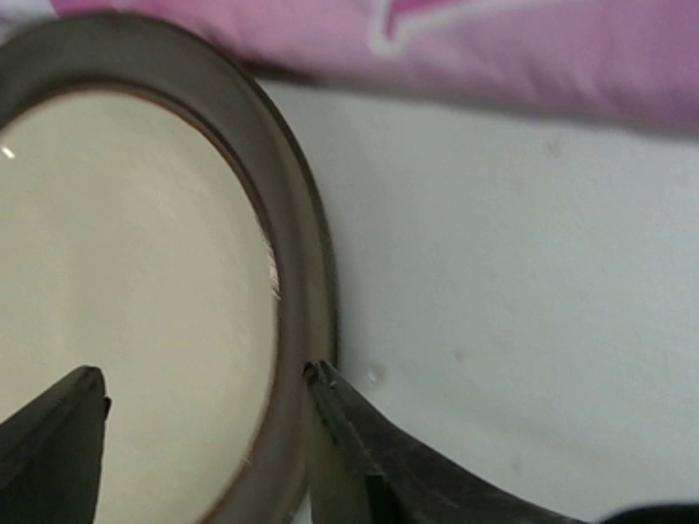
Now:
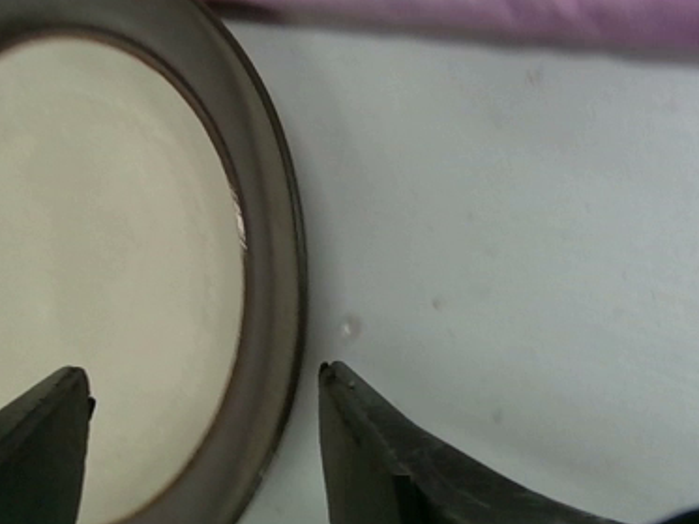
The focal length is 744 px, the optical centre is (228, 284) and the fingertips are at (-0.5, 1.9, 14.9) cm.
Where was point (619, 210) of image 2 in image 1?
[634, 274]
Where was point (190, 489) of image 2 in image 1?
out of view
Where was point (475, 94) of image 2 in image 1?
[498, 161]
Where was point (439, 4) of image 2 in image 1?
[466, 78]
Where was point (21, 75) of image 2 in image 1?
[63, 126]
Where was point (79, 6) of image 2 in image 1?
[122, 64]
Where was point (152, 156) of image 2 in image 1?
[187, 206]
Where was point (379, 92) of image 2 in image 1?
[407, 155]
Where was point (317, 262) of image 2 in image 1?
[345, 312]
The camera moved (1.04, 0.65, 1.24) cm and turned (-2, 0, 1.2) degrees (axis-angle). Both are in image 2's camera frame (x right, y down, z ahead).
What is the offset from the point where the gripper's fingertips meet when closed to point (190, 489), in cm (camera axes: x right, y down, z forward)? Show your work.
In image 1: out of view, so can't triangulate
Depth by eye: about 21.9 cm
Right of the camera = (x - centre x) * depth / focal length = (190 - 228) * 21.9 / 744 = -1.1 cm
Down from the camera = (y - centre y) * depth / focal length = (489 - 284) * 21.9 / 744 = 6.0 cm
Offset = (right, down, depth) - fingertips = (-1.1, 6.0, 21.9) - (-0.5, 1.9, 14.9) = (-0.6, 4.1, 7.0) cm
If I closed now, would that point be between the fingertips? no
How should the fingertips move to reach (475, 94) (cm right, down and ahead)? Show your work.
In image 1: (498, 161)
Lens distortion: small
With the camera's turn undone = (498, 161) rotated by (2, 0, -1.2) degrees = (497, 128)
Disparity in y = 128 - 94 = 34 px
Pixels from centre = 128 - 284 = -156 px
Depth = (focal length * move down - pixels from centre * move ahead) / disparity = (744 * 0.65 - (-156) * 1.24) / 34 = (483.6 - (-193.44)) / 34 = 677.04 / 34 = 19.9 cm
Right of the camera = (x - centre x) * depth / focal length = (475 - 228) * 19.9 / 744 = 6.6 cm
Down from the camera = (y - centre y) * depth / focal length = (94 - 284) * 19.9 / 744 = -5.1 cm
Offset = (right, down, depth) - fingertips = (6.6, -5.1, 19.9) - (-0.5, 1.9, 14.9) = (7.1, -7.0, 5.0) cm
If I closed now, would that point be between the fingertips? no
